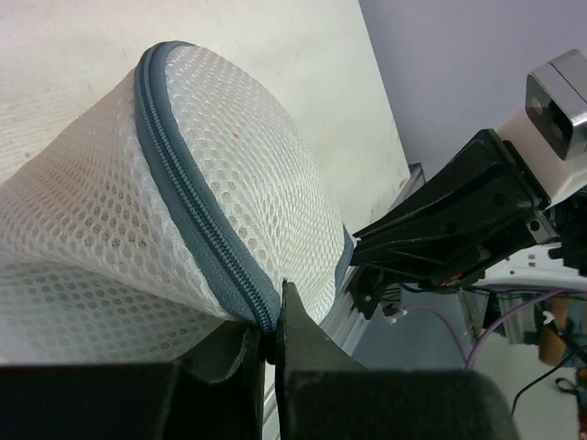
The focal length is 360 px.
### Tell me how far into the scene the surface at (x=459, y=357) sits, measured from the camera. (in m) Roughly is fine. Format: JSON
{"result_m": 0.90}

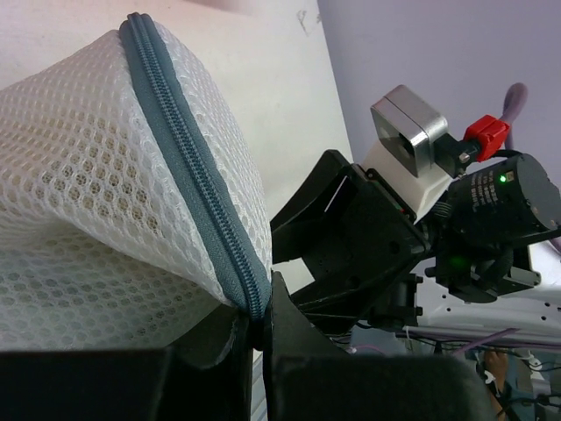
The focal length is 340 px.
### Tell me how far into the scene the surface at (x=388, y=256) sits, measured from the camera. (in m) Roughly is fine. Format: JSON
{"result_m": 0.21}

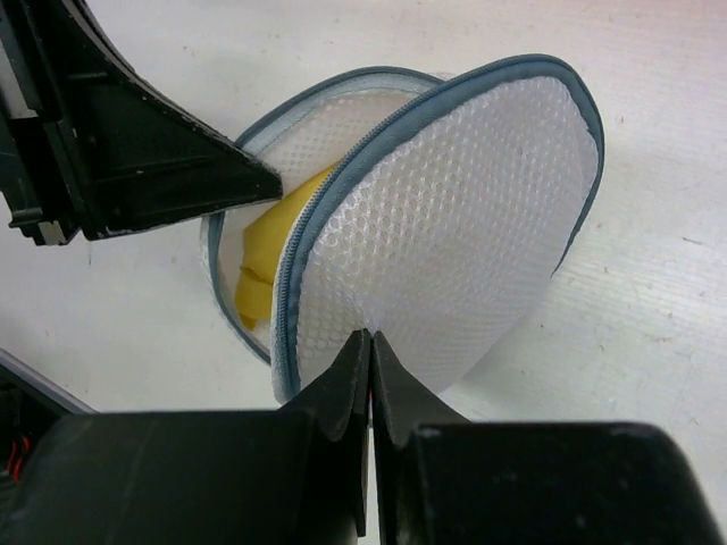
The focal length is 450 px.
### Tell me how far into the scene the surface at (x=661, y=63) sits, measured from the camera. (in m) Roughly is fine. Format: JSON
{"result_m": 0.26}

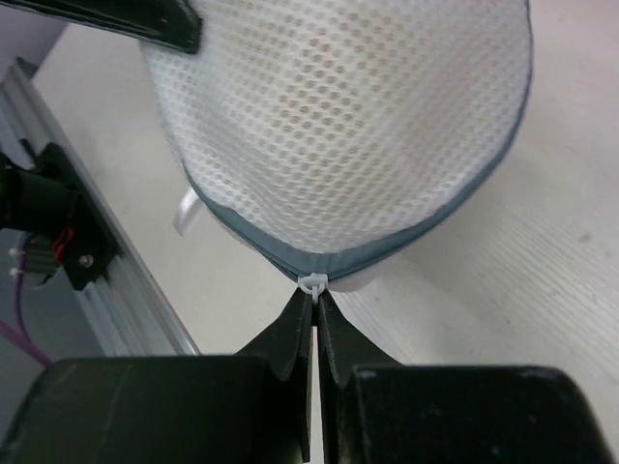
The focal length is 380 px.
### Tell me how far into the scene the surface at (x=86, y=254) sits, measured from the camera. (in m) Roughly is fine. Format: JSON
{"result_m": 0.41}

